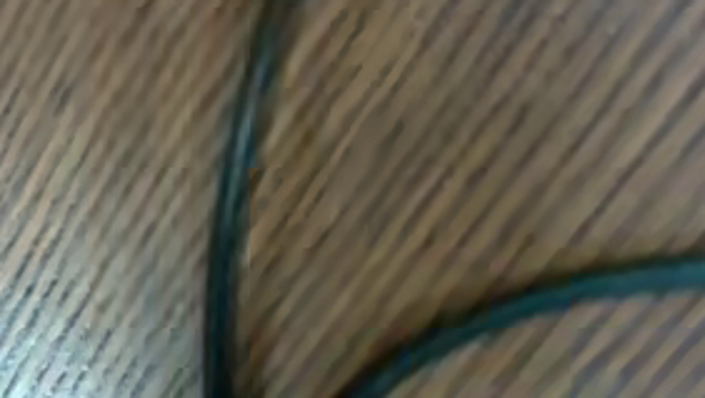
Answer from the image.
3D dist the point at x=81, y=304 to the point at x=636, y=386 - 6.0 centimetres
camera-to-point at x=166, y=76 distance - 8.4 centimetres
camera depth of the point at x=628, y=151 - 8.4 centimetres
